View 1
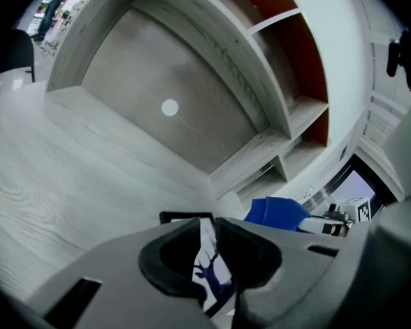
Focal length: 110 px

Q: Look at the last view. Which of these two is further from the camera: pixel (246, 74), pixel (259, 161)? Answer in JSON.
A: {"value": "pixel (259, 161)"}
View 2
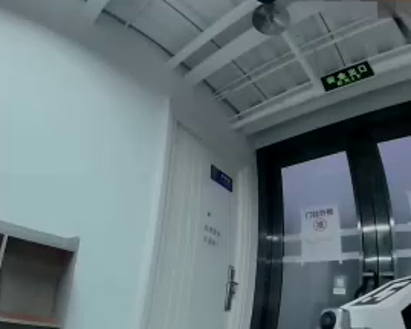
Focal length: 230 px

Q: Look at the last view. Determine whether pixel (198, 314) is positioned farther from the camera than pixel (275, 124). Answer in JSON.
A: {"value": false}
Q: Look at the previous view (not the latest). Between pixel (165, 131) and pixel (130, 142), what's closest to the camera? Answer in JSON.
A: {"value": "pixel (130, 142)"}
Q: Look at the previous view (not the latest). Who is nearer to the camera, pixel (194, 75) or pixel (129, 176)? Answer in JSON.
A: {"value": "pixel (129, 176)"}
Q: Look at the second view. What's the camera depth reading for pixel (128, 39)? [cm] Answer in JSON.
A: {"value_cm": 161.1}
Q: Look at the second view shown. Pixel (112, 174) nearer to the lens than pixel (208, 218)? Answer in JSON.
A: {"value": true}
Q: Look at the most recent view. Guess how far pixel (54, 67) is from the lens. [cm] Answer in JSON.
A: {"value_cm": 103.4}
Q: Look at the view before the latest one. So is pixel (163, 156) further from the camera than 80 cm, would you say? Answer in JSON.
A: {"value": false}
